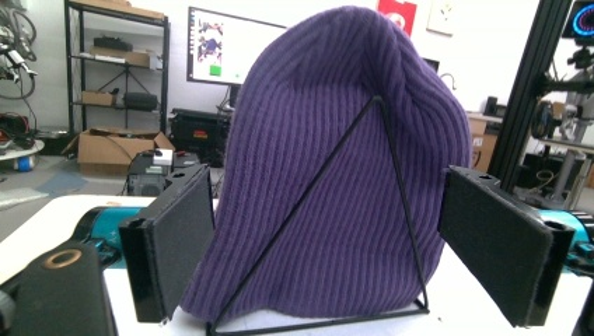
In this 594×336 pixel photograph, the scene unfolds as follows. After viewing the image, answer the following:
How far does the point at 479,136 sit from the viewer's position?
2965 millimetres

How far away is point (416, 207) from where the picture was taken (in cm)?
24.4

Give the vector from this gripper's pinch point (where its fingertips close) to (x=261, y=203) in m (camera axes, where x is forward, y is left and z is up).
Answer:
(0.089, 0.034, -0.018)

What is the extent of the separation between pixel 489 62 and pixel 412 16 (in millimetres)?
1255

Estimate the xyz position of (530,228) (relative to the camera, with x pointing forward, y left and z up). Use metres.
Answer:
(0.066, -0.052, -0.014)

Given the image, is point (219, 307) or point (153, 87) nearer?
point (219, 307)

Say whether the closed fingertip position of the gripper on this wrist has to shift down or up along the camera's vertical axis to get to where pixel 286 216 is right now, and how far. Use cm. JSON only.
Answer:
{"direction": "down", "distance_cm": 2.8}

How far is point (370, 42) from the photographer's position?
210mm

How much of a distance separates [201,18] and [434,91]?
163.0cm

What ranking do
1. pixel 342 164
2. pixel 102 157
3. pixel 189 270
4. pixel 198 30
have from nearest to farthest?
pixel 189 270 < pixel 342 164 < pixel 198 30 < pixel 102 157

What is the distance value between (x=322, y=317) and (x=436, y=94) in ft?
0.628

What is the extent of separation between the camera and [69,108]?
2550 mm

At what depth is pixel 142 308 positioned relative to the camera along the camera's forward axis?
0.069 metres

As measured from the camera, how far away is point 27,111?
2585 millimetres

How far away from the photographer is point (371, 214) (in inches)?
9.61

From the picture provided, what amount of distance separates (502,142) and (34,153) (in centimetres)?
307.1

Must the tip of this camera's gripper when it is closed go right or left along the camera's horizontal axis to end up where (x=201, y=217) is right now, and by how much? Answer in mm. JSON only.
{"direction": "left", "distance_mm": 39}

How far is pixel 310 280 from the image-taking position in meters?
0.240

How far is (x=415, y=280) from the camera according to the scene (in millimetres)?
263

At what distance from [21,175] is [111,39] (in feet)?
4.446

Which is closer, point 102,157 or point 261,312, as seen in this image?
point 261,312

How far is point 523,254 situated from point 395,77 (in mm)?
166

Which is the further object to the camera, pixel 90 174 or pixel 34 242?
pixel 90 174

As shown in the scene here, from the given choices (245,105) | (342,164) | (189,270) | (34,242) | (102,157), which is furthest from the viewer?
(102,157)

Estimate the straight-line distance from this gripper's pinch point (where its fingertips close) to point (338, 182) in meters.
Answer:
0.118

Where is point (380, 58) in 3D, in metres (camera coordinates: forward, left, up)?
(0.211, -0.059, 0.076)

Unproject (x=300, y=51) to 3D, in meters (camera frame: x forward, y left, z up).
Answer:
(0.209, -0.003, 0.080)
